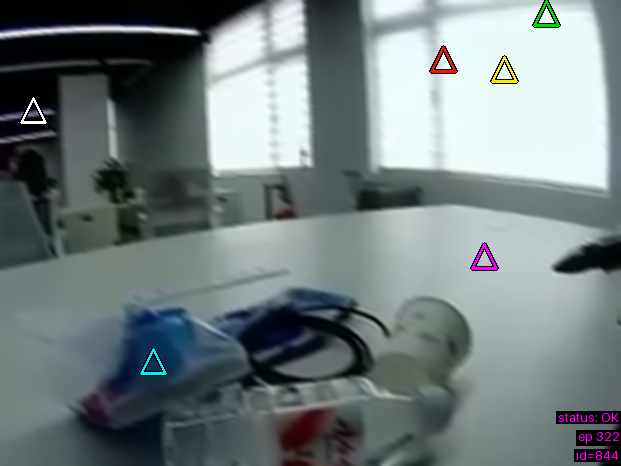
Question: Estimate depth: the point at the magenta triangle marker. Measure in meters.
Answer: Around 0.87 m

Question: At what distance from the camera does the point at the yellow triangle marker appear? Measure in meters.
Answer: Around 2.38 m

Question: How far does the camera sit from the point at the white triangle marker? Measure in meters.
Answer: Around 5.26 m

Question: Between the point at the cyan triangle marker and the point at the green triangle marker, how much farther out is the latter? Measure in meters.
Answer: Around 1.85 m

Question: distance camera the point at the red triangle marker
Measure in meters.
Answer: Around 2.71 m

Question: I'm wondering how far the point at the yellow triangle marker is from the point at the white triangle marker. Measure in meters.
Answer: Around 6.01 m

